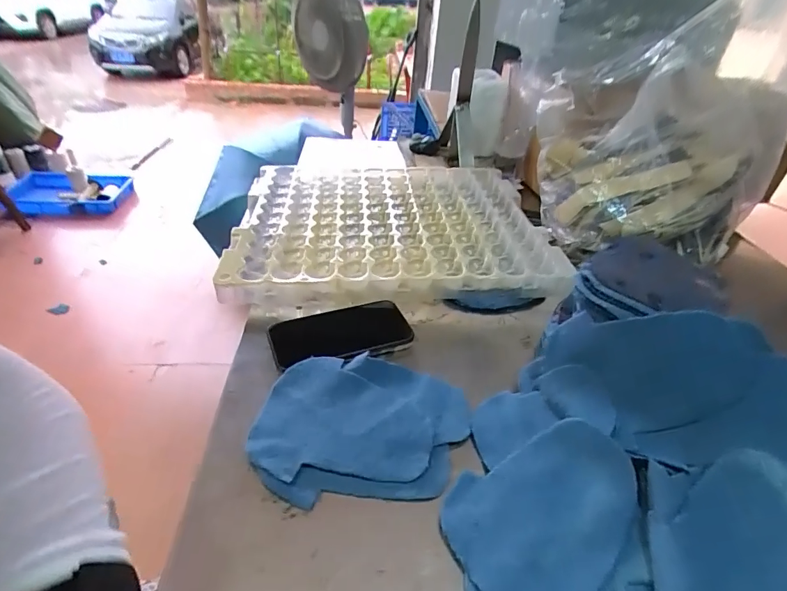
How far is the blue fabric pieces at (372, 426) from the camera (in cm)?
37.8
